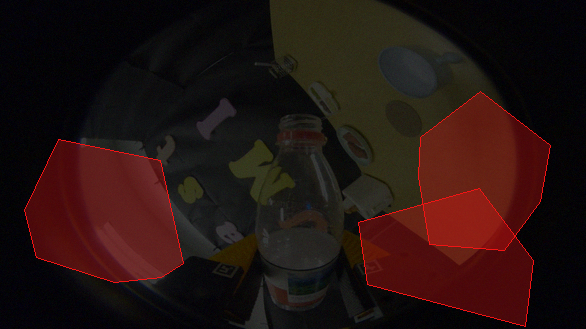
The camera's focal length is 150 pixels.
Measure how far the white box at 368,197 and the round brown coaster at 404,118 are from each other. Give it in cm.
About 41.8 centimetres.
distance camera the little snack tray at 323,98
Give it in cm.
About 46.2 centimetres.
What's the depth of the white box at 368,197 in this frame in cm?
About 54.2 centimetres.
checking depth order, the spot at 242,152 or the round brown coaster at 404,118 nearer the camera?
The round brown coaster at 404,118.
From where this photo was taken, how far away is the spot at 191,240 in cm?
About 83.0 centimetres.
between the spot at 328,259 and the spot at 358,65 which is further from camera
The spot at 358,65.
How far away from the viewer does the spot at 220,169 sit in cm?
About 79.7 centimetres.
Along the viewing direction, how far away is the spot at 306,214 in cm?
About 8.0 centimetres.
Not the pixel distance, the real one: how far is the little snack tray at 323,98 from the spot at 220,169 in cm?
About 71.0 centimetres.
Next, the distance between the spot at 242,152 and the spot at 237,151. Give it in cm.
About 3.3 centimetres.
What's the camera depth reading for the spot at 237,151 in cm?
About 78.4 centimetres.
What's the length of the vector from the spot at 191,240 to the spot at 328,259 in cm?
About 134.7 centimetres.
